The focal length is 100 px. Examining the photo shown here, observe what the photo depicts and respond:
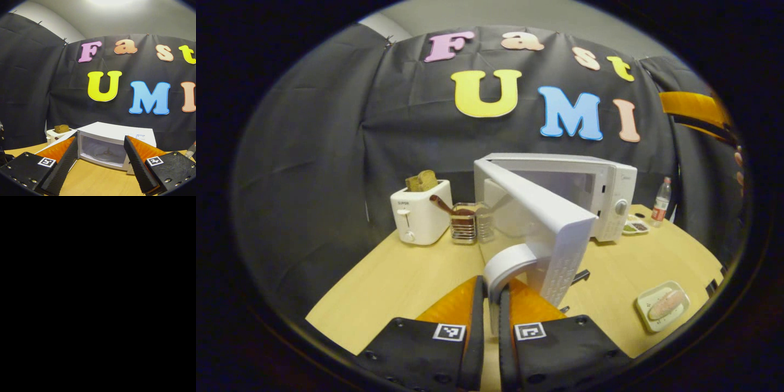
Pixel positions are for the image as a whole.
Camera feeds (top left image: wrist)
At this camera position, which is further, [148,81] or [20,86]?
[20,86]

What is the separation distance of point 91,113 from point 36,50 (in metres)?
1.16

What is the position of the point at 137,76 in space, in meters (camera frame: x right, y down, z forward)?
(0.335, -0.203, 0.727)

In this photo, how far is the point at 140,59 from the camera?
725 millimetres

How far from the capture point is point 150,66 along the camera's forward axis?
685 millimetres

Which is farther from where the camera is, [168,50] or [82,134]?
[168,50]

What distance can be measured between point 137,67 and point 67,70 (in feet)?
2.50

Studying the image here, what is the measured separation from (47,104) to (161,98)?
3.771 feet

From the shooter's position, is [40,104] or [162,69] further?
[40,104]

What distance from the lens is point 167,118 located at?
0.59 metres

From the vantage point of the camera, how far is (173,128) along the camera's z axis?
554 mm

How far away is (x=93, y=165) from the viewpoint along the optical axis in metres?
0.42

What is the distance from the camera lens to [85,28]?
1794mm

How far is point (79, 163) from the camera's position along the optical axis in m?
0.43

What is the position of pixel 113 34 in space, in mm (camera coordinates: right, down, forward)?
(378, -1848, 1870)

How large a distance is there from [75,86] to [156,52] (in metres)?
0.90

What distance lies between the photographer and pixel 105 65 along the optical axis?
2.832 feet
